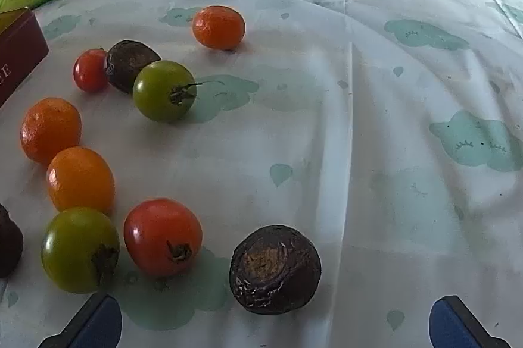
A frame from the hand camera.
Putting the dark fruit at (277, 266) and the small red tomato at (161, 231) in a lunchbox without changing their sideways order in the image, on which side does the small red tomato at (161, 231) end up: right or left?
left
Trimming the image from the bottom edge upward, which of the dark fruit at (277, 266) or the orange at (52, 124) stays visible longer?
the orange
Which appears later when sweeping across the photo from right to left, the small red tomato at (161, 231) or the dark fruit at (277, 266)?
the small red tomato
